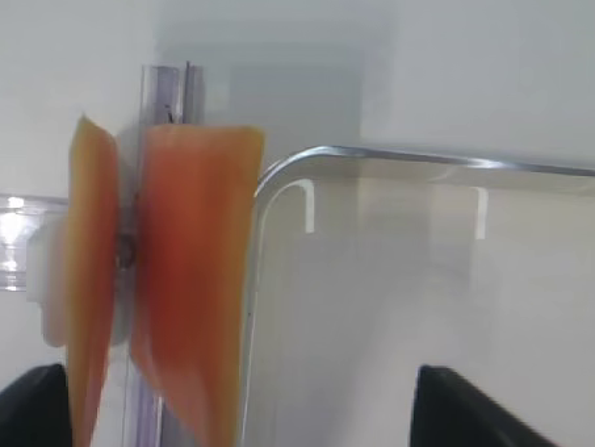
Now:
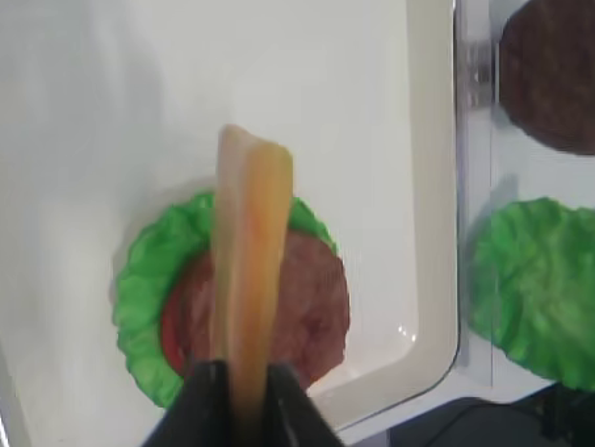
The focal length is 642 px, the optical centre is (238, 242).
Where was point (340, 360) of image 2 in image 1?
out of view
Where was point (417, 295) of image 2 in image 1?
out of view
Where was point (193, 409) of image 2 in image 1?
on the gripper
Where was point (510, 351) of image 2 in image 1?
out of view
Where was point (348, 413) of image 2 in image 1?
out of view
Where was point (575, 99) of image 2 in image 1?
out of view
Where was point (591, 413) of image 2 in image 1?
out of view
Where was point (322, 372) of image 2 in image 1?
out of view
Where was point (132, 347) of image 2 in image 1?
out of view
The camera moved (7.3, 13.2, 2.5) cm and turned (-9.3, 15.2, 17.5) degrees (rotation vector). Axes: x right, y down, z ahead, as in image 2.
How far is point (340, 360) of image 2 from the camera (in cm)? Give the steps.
Same point in image 1: out of view, so can't triangulate
Depth by eye ≈ 31.8 cm
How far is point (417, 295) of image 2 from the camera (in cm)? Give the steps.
Same point in image 1: out of view, so can't triangulate
Depth by eye ≈ 38.9 cm
